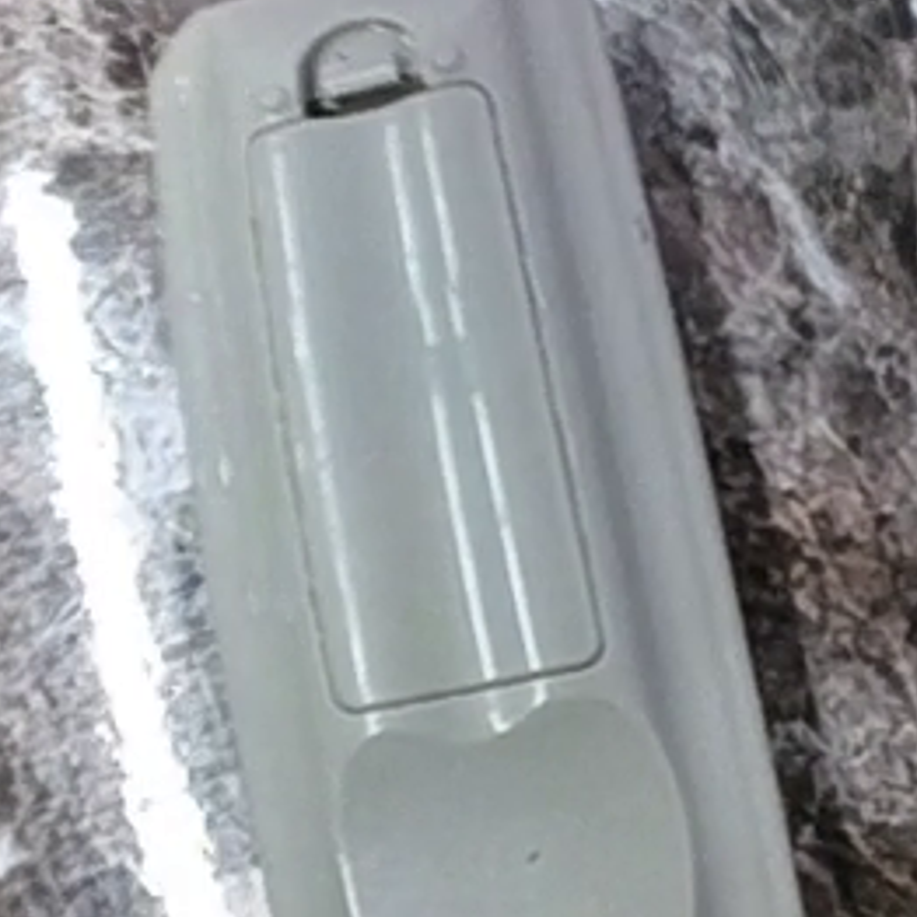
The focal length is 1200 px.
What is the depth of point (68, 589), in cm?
12.5
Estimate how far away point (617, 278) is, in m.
0.11
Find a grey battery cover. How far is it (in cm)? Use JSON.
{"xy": [502, 733], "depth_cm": 10.1}
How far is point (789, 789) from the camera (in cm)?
12.1
